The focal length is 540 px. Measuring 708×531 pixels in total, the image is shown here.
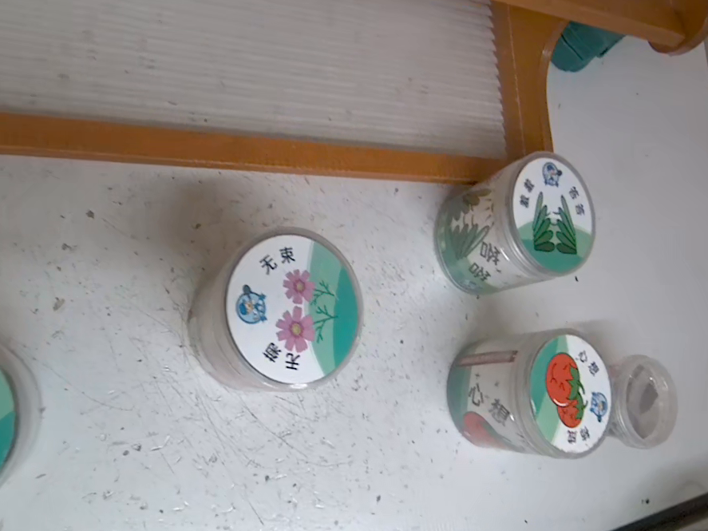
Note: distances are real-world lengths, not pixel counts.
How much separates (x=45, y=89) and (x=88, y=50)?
0.121 ft

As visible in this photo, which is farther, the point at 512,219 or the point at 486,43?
the point at 486,43

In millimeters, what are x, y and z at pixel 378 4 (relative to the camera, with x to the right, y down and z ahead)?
(18, -195, 460)

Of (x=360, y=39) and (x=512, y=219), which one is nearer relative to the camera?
(x=512, y=219)

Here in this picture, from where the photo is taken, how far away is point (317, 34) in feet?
1.401

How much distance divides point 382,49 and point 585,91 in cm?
23.1

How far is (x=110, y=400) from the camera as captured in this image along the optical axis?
0.308 meters

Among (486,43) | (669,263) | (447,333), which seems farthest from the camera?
(669,263)

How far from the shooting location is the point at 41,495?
28.2 cm

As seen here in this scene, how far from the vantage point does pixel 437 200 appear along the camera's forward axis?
451mm

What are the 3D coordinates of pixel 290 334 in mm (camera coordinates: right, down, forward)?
(-34, 35, 279)

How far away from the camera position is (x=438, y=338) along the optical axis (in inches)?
16.77

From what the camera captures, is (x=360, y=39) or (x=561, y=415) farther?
(x=360, y=39)

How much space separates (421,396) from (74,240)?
262 mm

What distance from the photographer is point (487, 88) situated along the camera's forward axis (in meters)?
0.499

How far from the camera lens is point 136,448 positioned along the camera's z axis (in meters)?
0.309

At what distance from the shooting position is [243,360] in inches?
10.44

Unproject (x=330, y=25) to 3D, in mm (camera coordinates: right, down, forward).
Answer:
(-20, -170, 433)

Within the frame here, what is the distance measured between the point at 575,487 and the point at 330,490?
0.237 m

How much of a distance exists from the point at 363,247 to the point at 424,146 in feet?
0.333

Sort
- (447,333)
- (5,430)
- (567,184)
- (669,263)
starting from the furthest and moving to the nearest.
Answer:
1. (669,263)
2. (447,333)
3. (567,184)
4. (5,430)

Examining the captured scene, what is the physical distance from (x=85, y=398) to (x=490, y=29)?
443mm

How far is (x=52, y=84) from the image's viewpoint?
1.082 ft
